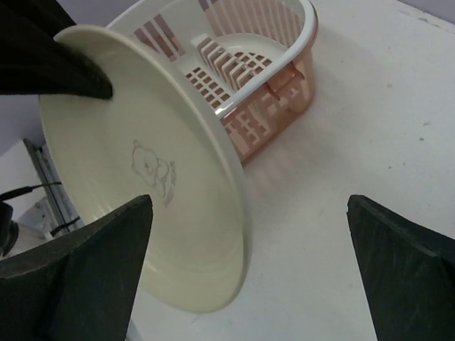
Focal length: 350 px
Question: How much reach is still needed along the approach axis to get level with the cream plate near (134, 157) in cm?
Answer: 8.6 cm

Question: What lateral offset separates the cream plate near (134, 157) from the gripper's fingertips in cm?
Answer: 8.4 cm to the left

